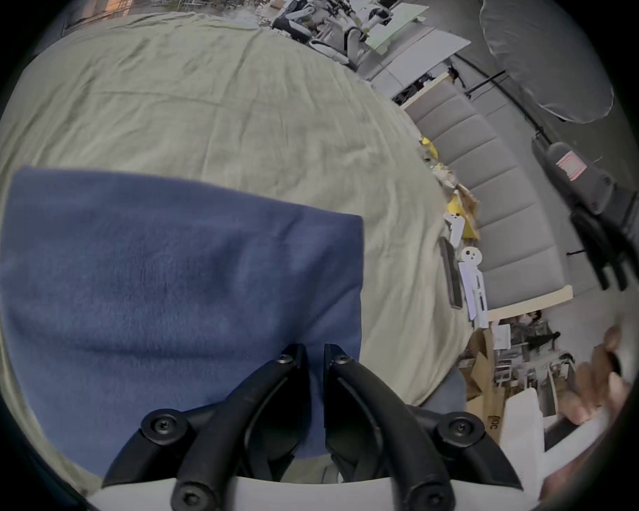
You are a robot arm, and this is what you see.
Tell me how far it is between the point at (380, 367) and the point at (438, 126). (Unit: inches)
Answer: 41.0 in
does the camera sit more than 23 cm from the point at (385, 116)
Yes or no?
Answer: Yes
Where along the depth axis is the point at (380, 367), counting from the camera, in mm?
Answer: 175 mm
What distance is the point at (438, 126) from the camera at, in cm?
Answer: 71.2 cm
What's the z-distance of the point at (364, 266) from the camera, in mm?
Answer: 204 mm
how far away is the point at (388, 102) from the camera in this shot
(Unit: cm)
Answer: 71.2 cm
